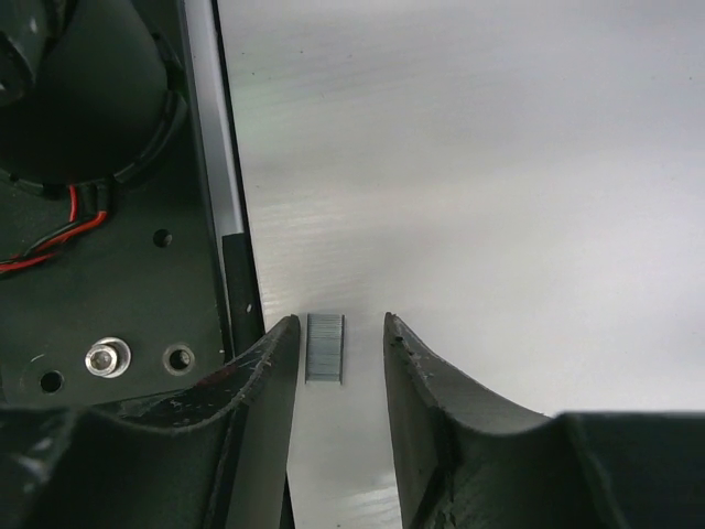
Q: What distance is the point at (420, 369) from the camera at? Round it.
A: Maybe 10 centimeters.
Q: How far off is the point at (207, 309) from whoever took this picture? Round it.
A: Looks like 14 centimeters.
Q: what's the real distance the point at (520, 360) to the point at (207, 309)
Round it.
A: Close to 11 centimeters.
